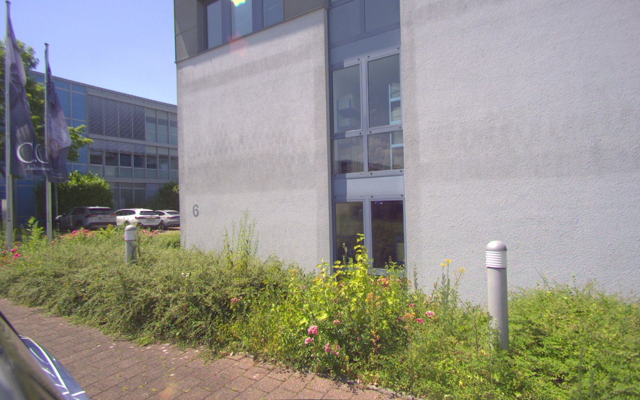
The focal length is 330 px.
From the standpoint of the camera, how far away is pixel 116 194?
30.2 metres

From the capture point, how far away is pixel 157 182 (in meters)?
32.8

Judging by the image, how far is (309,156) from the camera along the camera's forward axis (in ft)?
27.6

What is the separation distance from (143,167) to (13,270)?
29581mm

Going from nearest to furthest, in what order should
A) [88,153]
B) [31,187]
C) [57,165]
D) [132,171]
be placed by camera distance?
[57,165]
[31,187]
[88,153]
[132,171]

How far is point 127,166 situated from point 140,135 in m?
5.40

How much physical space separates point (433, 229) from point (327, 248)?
99.8 inches

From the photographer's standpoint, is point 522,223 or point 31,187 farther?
point 31,187

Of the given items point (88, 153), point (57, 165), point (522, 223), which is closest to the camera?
point (522, 223)

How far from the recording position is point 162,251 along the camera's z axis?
7366 mm

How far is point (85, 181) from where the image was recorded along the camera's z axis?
80.3 ft

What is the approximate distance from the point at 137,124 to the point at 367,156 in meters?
30.6

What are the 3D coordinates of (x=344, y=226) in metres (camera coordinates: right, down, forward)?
(0.78, 0.72, 8.79)

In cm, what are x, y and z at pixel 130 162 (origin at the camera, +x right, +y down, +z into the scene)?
(-1954, -376, 3525)

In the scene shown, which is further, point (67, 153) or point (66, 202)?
point (66, 202)

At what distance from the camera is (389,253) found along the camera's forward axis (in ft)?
33.6

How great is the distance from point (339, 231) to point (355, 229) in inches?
16.0

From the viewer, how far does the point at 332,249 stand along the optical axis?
816 centimetres

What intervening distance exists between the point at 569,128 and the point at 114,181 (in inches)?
1292

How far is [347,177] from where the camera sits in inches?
318

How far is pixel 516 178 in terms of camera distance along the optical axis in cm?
609

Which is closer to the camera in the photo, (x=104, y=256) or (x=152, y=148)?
(x=104, y=256)

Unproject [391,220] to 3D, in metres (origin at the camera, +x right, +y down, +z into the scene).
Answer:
(2.55, 0.69, 11.04)
